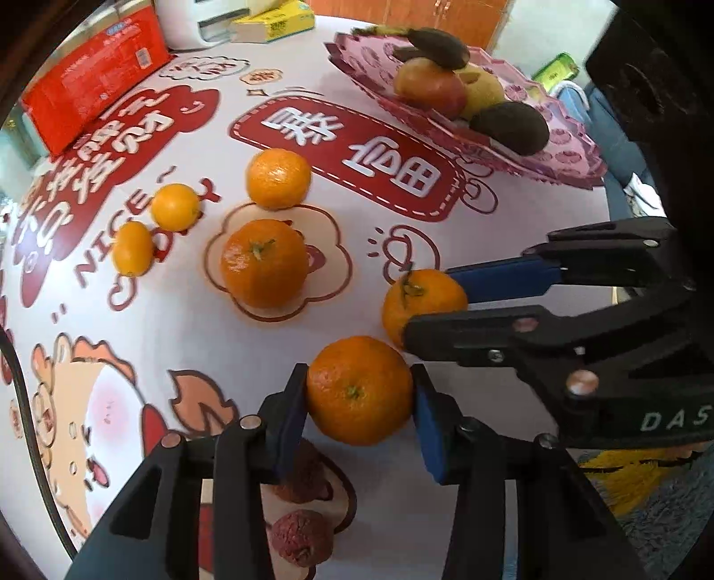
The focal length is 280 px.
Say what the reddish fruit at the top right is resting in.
a pink dish with a scalloped rim

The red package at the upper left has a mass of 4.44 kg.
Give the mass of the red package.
4.44 kg

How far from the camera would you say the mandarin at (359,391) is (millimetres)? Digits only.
93

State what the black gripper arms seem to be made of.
They seem to be made of hard black plastic with metal screws.

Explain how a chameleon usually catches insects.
It shoots out its long, sticky tongue to grab them.

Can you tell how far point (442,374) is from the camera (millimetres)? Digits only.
142

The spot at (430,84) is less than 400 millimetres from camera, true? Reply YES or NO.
YES

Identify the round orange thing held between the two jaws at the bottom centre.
a mandarin

